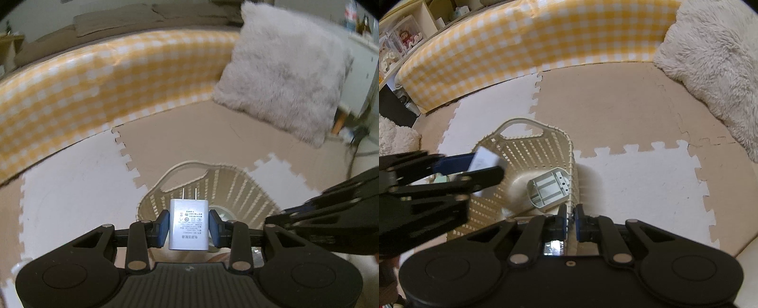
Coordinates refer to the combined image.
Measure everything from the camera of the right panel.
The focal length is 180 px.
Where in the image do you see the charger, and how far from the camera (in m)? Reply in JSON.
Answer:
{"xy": [486, 159], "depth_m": 0.162}

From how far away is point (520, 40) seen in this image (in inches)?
13.08

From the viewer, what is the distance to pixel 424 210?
0.076m

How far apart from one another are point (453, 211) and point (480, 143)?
0.462 ft

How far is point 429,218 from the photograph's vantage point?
7.1cm

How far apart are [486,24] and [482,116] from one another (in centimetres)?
23.9

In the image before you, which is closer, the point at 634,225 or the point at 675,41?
the point at 634,225

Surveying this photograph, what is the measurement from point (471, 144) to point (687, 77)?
499 millimetres

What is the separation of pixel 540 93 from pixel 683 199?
362mm

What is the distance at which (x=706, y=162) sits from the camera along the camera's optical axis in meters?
0.233

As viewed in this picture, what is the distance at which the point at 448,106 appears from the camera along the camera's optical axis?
0.482 metres

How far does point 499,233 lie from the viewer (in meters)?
0.068

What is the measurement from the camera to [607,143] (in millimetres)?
285

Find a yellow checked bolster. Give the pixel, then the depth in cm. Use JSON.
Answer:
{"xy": [533, 45], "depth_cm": 35.5}

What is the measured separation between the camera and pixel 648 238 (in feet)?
0.217

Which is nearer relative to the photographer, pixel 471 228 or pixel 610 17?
pixel 471 228

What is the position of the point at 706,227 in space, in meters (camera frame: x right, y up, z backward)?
(0.191, -0.092, -0.187)

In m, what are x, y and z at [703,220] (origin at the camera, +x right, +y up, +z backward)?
(0.188, -0.081, -0.194)

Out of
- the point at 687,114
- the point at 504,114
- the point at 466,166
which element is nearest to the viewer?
the point at 466,166
